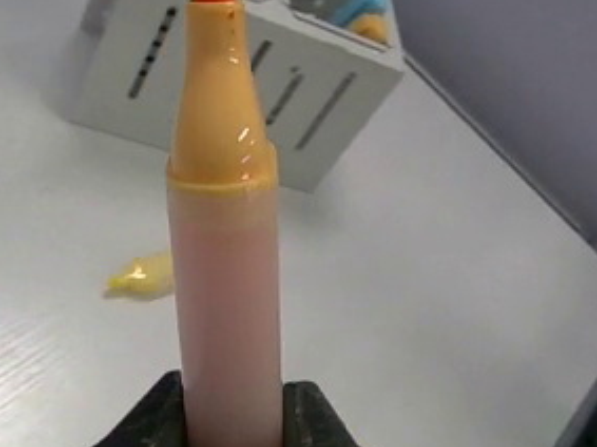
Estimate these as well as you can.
Q1. Of the two, the spot at (511, 112) and the spot at (444, 353), which is closest to the camera?
A1. the spot at (444, 353)

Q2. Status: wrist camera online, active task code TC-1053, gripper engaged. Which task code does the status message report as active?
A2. TC-1053

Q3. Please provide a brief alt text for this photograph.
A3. Bottle-shaped object held above a white surface

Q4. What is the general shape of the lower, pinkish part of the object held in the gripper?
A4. Roughly cylindrical

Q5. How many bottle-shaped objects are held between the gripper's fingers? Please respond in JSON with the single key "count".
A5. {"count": 1}

Q6. Work out how far the point at pixel (228, 207) is from the camera's viewpoint.
A6. 10.3 cm

